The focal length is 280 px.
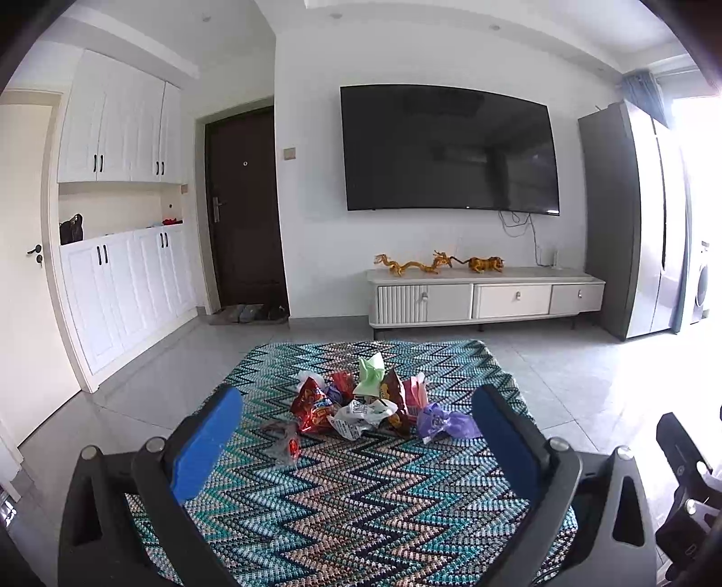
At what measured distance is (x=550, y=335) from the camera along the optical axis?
1.58 metres

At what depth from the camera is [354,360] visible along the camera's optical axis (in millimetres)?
598

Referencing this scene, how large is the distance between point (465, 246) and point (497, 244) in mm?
255

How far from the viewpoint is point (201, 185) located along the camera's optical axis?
2.22 meters

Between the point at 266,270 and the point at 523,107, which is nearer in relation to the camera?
the point at 523,107

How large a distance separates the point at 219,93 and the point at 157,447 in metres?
2.94

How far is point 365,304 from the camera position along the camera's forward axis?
6.322ft

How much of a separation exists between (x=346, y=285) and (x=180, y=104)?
245.3cm

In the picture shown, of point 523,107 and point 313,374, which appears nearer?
point 313,374

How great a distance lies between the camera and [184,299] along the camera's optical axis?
223.3 cm

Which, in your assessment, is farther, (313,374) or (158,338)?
(158,338)

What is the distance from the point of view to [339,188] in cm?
170.6

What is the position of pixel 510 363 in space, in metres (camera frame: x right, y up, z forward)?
(0.850, -0.331, 1.344)

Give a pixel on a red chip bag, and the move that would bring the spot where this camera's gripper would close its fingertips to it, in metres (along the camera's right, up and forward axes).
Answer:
(312, 406), offset (-0.064, -0.115, 0.255)

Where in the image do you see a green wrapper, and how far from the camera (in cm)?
(370, 375), 44.5 cm

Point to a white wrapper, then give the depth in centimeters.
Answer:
(361,415), 36.0 centimeters

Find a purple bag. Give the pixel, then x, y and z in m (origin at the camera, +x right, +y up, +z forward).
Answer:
[445, 422], at (0.120, -0.162, 0.340)

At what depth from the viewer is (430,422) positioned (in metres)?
0.34

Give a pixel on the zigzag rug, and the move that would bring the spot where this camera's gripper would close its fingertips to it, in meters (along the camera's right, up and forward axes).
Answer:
(361, 506), offset (0.005, -0.199, 0.128)

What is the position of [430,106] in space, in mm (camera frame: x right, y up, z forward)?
(484, 1293, 1435)

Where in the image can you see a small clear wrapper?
[284, 441]

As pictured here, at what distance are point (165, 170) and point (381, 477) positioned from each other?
2667 mm

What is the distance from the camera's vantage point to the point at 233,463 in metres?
0.32
